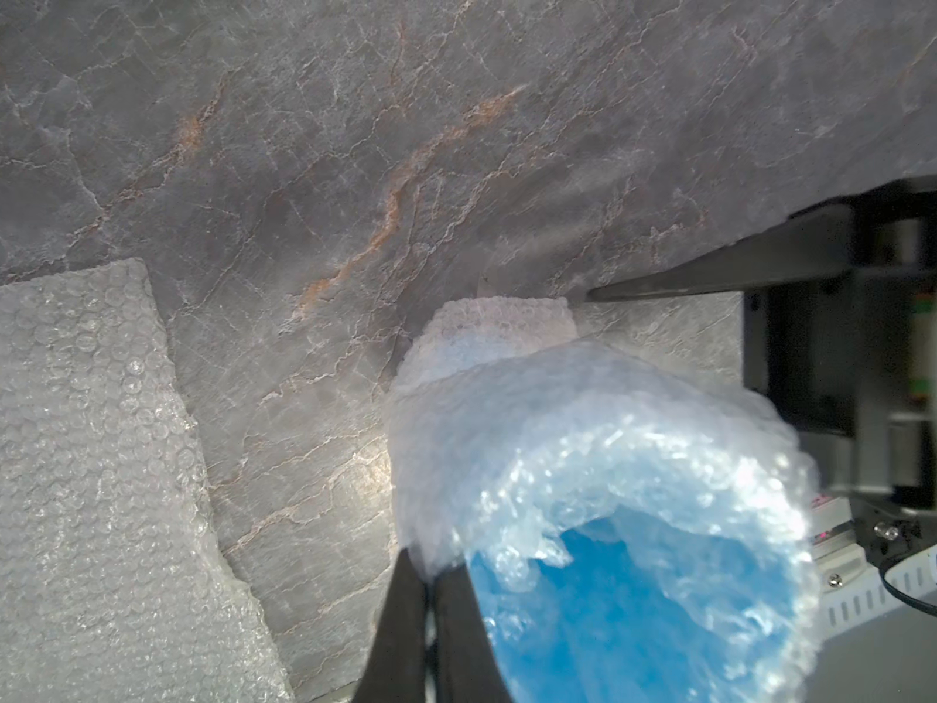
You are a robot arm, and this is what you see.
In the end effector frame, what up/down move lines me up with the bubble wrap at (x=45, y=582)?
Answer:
down: 14.5 cm
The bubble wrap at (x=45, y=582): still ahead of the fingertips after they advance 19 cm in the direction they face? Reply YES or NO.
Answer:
NO
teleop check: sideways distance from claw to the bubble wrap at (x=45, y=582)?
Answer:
left: 23.3 cm
